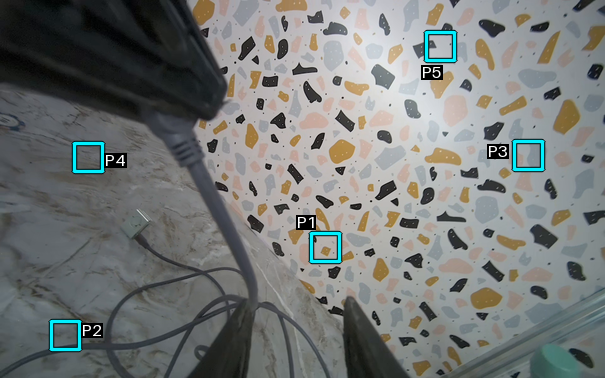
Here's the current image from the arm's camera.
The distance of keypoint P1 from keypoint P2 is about 50.6 cm.
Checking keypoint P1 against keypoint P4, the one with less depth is keypoint P4.
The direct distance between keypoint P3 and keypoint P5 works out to 30.1 cm.
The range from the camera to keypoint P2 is 24.3 cm.
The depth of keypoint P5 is 47.3 cm.
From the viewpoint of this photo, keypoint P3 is 47.5 cm away.
